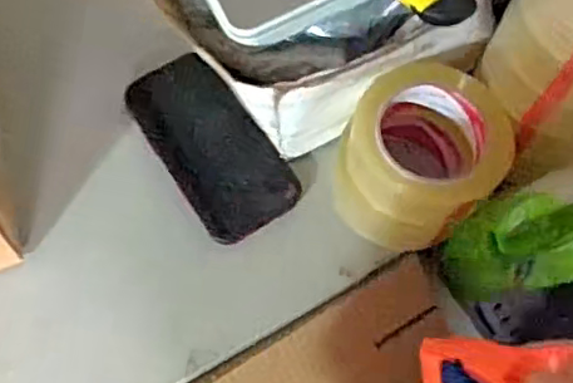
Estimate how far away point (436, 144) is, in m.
0.515
